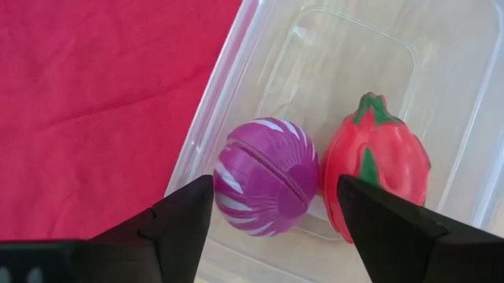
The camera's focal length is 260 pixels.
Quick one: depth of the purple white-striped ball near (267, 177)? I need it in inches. 4.0 in
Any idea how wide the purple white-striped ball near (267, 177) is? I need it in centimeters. 4.5 cm
